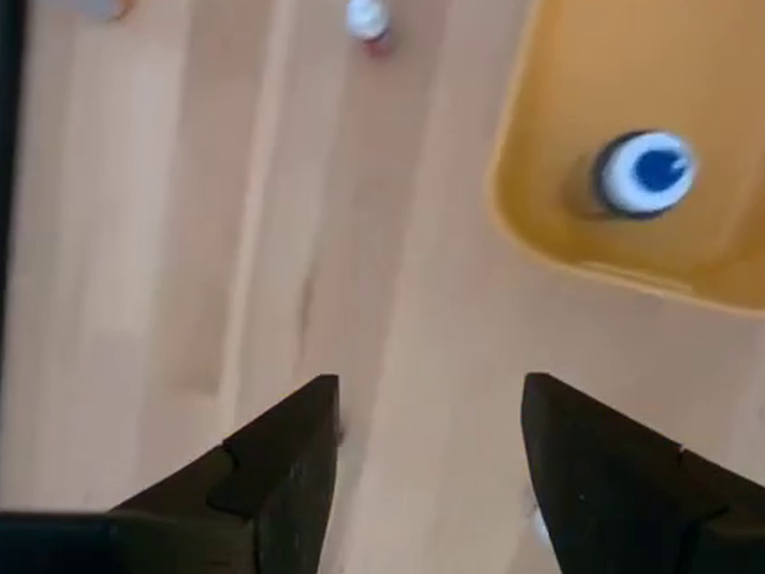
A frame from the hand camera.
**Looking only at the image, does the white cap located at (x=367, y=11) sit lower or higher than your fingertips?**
The white cap located at (x=367, y=11) is higher in the image.

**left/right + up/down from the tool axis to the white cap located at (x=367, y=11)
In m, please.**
I'd say 0.018 m to the left and 0.091 m up.

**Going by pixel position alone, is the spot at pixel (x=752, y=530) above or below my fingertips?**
In the frame, the spot at pixel (x=752, y=530) is below the fingertips.

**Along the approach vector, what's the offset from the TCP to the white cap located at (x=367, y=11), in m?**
The white cap located at (x=367, y=11) is 0.196 m ahead.

